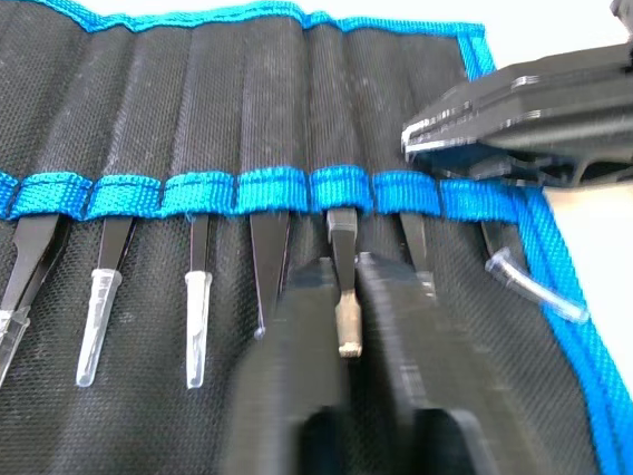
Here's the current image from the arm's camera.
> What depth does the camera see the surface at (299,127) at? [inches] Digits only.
4.8
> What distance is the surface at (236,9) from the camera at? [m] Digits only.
0.151
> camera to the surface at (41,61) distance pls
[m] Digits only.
0.128
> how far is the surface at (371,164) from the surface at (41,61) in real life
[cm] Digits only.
10.4
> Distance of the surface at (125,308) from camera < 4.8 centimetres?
no
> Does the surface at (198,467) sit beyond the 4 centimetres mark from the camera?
yes
